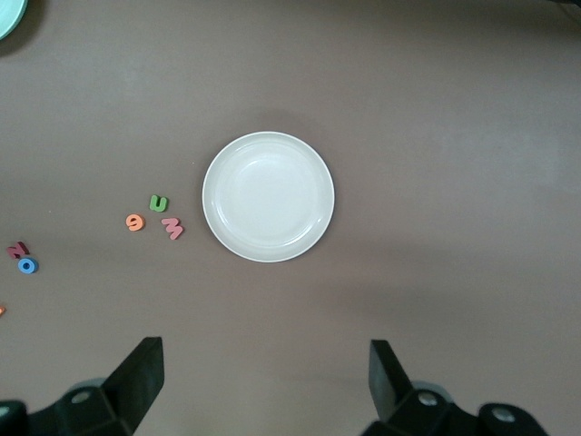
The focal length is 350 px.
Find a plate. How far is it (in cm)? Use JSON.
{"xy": [267, 193], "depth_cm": 54.6}
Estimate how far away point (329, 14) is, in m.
0.506
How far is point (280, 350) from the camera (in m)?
0.599
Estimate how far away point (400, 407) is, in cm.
10.2
